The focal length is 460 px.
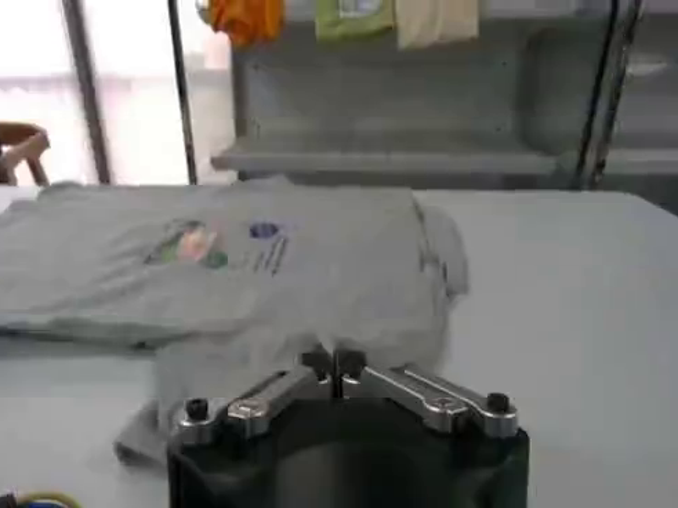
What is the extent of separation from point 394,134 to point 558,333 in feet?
3.92

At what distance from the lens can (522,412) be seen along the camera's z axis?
10.45 inches

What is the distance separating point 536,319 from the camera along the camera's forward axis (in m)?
0.36

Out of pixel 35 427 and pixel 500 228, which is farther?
pixel 500 228

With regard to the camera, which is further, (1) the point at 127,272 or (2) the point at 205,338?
(1) the point at 127,272

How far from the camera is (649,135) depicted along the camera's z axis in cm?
145.6

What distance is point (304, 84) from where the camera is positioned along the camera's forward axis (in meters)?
1.51

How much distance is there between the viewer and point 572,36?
115.8cm

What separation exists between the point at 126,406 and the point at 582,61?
120.6cm

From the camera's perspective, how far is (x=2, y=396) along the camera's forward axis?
272 millimetres

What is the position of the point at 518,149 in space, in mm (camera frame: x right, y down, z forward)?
(494, -286, 1281)

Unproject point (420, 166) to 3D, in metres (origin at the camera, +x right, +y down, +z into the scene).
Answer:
(0.210, -0.226, 1.200)

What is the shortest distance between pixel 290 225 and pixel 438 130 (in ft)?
3.61

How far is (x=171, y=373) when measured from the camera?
289mm

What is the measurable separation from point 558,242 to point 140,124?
5.830ft

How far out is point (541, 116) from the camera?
4.648ft

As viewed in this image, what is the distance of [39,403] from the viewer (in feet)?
0.87

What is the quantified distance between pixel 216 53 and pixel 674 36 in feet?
4.85

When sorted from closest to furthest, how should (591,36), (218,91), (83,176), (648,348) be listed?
(648,348), (591,36), (218,91), (83,176)

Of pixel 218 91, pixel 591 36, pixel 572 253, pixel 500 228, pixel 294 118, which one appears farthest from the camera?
pixel 218 91

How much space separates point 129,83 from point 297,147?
0.94m

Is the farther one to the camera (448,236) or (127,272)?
(448,236)

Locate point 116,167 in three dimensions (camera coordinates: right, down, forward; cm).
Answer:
(-95.6, -37.0, 192.9)
